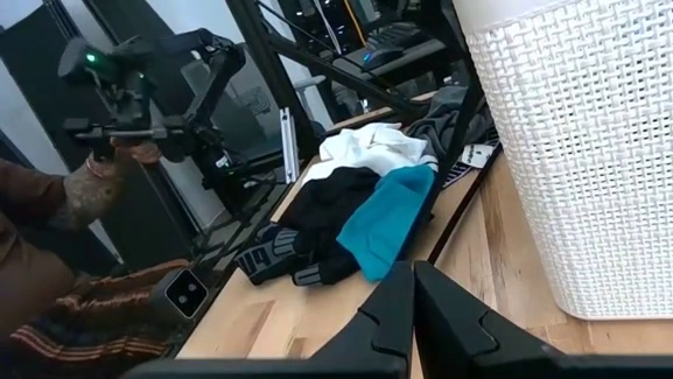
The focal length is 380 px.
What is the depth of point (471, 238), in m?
0.37
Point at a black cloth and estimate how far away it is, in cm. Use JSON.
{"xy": [312, 258], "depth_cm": 39.3}
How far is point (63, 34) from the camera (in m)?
2.06
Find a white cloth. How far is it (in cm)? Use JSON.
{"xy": [374, 146], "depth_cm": 54.0}
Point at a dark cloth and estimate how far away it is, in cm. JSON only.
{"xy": [434, 127], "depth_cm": 52.8}
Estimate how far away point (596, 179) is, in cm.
17.9
